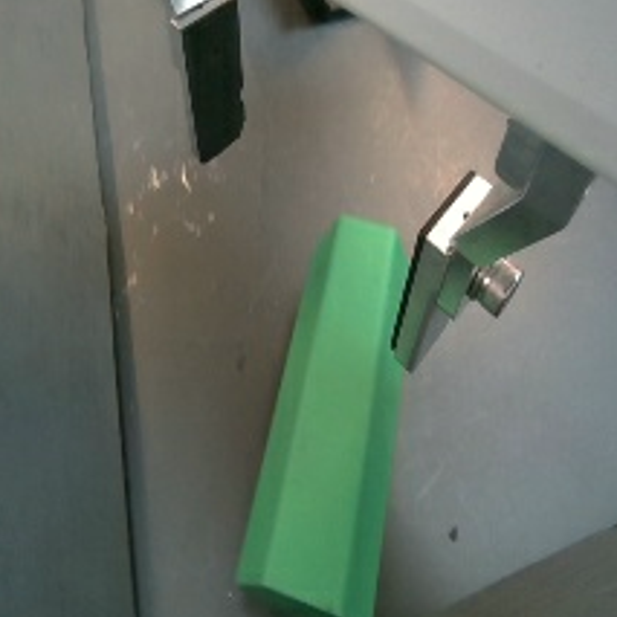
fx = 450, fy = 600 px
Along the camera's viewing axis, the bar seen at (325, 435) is 5 inches out.
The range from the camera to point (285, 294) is 8 inches.
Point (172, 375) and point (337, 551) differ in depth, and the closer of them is point (337, 551).
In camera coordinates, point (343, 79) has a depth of 10 inches.
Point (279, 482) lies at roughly 5 inches from the camera.
